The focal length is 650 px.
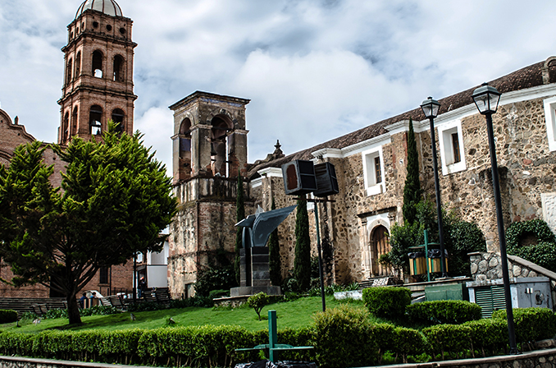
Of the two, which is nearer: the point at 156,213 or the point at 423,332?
the point at 423,332

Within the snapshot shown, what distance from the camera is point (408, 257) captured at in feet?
70.0

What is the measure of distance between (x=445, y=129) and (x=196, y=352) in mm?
19072

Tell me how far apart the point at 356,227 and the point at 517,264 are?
16.2 m

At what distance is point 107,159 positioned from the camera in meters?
22.5

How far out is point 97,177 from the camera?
2163 cm

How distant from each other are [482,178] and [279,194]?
36.3 ft

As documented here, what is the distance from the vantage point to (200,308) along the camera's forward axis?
21896 mm

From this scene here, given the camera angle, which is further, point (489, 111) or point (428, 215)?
point (428, 215)

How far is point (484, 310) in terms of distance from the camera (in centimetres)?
1376

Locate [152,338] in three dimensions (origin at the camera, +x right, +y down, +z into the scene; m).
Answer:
(-2.32, 2.85, 12.27)

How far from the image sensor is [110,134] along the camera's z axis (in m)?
24.1

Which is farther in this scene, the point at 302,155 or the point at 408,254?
the point at 302,155

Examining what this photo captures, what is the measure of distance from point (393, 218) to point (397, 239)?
3072 millimetres

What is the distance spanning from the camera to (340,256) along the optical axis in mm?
30563

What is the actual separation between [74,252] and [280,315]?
9.27m

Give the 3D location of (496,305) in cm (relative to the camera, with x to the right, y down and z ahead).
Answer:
(460, 253, 1400)

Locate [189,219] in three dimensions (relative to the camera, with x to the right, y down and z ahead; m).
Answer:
(-4.67, 1.87, 34.65)

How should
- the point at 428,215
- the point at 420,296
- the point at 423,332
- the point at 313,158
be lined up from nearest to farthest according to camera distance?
the point at 423,332 < the point at 420,296 < the point at 428,215 < the point at 313,158

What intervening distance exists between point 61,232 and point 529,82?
59.2ft

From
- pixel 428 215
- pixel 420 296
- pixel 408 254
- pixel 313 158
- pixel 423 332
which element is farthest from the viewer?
pixel 313 158

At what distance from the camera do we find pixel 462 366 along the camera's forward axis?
30.3 feet

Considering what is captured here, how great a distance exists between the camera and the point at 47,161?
4370cm
